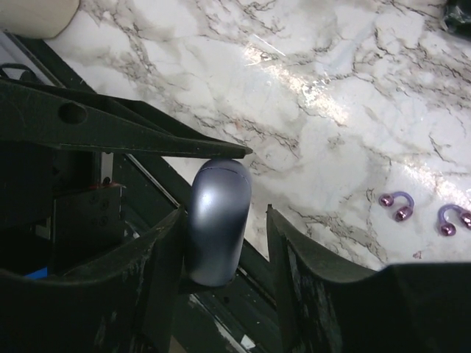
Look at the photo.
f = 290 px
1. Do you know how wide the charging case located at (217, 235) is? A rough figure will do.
approx. 25mm
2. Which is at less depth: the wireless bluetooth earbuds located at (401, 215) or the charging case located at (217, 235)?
the charging case
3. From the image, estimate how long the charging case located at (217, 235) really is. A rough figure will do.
approx. 61mm
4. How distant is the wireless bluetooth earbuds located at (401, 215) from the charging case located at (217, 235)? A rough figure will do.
approx. 208mm
